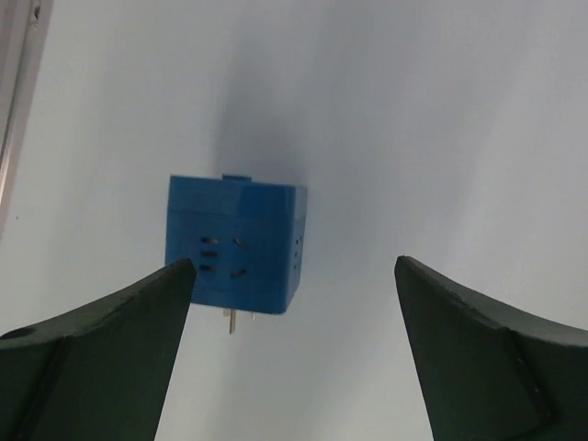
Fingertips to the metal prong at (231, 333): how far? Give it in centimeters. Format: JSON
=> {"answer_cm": 8.8}
